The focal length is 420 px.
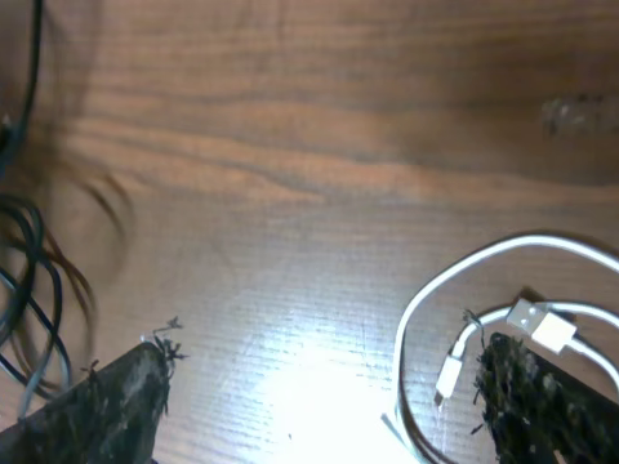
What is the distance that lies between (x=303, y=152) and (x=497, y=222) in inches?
3.91

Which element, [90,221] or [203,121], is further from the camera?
[90,221]

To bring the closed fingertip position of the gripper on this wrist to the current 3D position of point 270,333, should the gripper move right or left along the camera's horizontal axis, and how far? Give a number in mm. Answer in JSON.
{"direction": "left", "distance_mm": 21}

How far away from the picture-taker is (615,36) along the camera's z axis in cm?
17.3

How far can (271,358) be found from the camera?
226mm

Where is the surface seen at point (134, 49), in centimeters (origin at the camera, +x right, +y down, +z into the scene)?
(-10.3, -10.7, 24.5)

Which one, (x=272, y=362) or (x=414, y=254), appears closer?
(x=414, y=254)

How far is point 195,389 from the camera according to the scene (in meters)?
0.24

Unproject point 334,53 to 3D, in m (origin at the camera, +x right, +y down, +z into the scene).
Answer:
(0.013, -0.090, 0.209)

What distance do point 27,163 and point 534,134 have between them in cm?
29.9

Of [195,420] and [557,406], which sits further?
[195,420]

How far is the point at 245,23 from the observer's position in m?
0.22

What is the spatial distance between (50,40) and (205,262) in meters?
0.18

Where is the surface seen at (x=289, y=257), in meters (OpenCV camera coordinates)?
(-0.010, 0.013, 0.221)

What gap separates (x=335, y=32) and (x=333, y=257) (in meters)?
0.11

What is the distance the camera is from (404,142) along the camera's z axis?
0.660ft

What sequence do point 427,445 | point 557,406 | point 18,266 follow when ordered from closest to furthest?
point 557,406 < point 427,445 < point 18,266

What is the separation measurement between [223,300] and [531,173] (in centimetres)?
16.8

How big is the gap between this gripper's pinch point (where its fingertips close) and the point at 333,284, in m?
0.12

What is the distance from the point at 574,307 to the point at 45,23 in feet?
1.11

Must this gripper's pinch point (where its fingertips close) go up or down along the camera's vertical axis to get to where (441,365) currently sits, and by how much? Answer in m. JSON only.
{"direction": "down", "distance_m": 0.030}

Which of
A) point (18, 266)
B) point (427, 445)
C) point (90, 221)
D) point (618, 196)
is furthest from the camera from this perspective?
point (18, 266)

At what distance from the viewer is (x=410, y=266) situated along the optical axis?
202mm

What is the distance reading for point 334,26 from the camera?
20.9cm

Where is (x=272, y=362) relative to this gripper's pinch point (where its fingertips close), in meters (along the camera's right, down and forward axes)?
(-0.020, 0.036, 0.131)

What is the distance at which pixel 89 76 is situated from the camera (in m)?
0.26

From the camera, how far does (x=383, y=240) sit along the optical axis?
0.21m
